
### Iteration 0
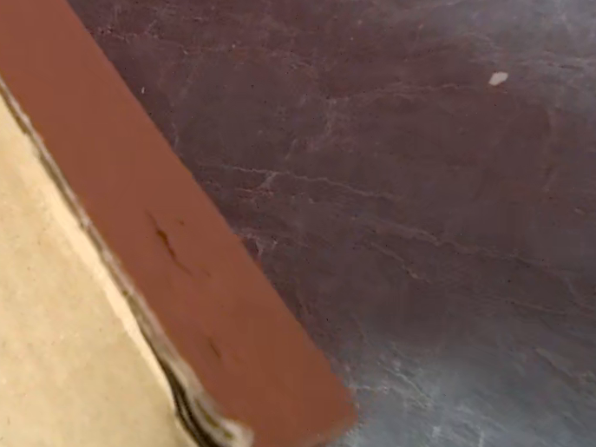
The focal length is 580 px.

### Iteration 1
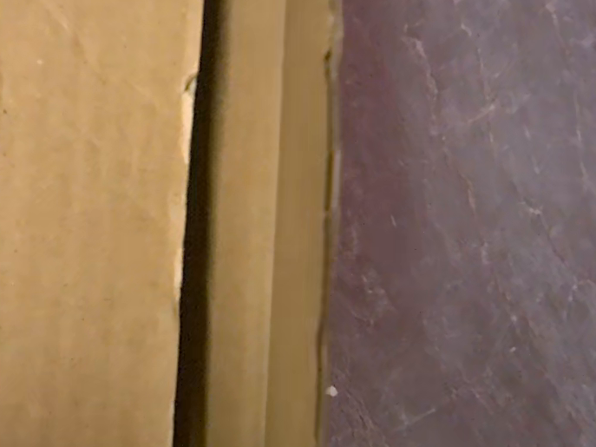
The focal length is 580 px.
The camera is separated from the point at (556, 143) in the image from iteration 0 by 28.6 cm.
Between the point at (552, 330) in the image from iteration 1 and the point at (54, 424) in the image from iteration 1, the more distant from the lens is the point at (552, 330) in the image from iteration 1.
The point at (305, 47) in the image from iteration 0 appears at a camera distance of 31.3 cm.
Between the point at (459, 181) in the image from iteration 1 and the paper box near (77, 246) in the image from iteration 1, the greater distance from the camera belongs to the point at (459, 181) in the image from iteration 1.
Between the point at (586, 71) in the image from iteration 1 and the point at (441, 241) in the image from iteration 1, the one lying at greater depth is the point at (586, 71) in the image from iteration 1.
